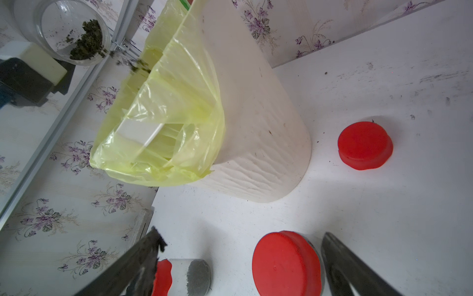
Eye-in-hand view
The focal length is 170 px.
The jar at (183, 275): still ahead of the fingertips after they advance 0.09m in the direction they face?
Yes.

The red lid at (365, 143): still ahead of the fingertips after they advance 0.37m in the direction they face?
No.

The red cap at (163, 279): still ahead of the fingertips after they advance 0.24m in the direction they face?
No.

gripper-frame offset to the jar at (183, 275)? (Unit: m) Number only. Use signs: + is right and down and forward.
[-0.112, 0.274, 0.126]

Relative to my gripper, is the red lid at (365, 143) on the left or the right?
right

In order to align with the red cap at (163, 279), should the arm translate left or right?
left

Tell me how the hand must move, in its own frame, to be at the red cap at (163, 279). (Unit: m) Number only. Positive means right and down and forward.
[-0.140, 0.252, 0.109]

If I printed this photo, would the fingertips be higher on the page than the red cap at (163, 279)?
Yes.

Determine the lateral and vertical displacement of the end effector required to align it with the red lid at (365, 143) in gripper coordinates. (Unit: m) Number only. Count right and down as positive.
[0.193, 0.021]

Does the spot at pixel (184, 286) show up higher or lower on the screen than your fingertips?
Lower.

